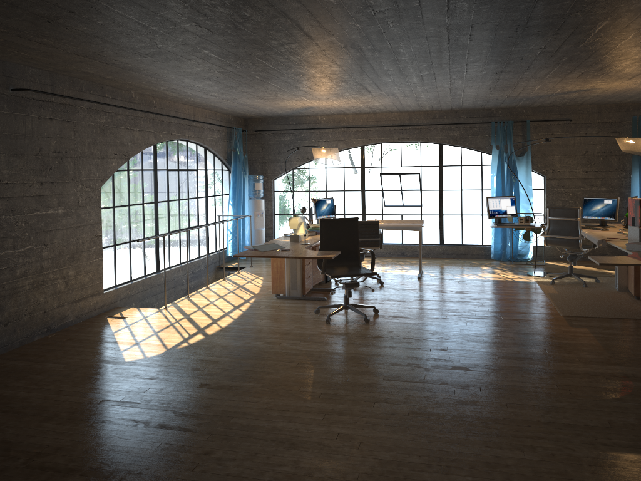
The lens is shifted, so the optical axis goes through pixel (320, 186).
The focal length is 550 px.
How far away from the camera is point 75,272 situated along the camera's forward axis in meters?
5.65

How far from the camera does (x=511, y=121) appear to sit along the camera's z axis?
902 cm

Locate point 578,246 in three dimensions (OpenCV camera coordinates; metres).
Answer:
(3.25, 0.75, 6.97)

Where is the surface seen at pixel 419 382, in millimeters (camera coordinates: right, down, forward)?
(704, 1395, 3944)

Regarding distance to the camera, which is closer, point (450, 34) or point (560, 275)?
point (450, 34)

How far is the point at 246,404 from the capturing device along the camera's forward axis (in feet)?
11.9

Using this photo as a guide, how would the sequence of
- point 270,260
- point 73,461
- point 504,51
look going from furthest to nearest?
point 270,260 > point 504,51 > point 73,461

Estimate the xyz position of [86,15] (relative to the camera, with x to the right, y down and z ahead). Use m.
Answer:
(-1.47, -1.07, 3.47)

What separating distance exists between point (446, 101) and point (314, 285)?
3.31 meters

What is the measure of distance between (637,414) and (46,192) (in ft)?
16.7

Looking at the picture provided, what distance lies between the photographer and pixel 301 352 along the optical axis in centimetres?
465

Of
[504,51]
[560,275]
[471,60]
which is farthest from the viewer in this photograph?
[560,275]

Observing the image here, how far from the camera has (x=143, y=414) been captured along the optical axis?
11.4ft

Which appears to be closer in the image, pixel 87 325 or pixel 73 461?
pixel 73 461

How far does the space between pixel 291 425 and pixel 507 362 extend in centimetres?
193

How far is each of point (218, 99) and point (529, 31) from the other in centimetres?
456

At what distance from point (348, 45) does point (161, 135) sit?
379 centimetres

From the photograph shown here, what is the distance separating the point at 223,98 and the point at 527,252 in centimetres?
540

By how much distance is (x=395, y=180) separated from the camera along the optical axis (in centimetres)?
2198

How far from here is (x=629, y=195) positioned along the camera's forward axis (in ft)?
28.8

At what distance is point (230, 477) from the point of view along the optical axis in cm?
275

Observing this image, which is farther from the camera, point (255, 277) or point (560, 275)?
point (255, 277)

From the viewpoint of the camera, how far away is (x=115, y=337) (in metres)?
5.14
